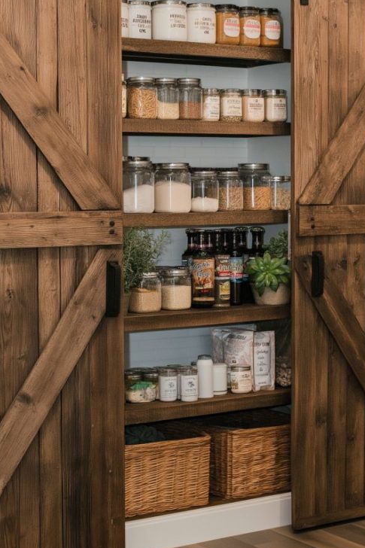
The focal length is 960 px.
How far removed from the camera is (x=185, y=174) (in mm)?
3906

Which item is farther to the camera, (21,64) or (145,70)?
(145,70)

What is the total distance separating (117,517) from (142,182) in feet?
4.24

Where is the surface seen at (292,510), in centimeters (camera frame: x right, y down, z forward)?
(46, 99, 404)

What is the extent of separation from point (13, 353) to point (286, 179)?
1.44 m

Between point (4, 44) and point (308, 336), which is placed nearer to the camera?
point (4, 44)

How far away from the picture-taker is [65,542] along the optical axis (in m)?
3.53

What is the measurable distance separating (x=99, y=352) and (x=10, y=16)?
4.08ft

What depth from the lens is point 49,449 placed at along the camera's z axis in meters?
3.48

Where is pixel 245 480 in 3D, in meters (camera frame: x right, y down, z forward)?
(0.27, 0.87, 4.06)

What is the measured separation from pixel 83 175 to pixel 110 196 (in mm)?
132

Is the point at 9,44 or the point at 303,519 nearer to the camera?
the point at 9,44

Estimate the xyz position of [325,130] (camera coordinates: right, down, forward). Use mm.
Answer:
(596, -598, 3998)

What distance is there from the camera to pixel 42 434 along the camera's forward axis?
346cm

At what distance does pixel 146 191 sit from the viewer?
3799mm

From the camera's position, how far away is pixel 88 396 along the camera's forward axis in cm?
355

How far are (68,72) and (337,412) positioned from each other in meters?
1.83

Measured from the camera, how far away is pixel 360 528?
4.11 meters

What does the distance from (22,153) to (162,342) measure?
132cm

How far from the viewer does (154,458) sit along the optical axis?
12.6 ft

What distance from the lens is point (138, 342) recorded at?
168 inches
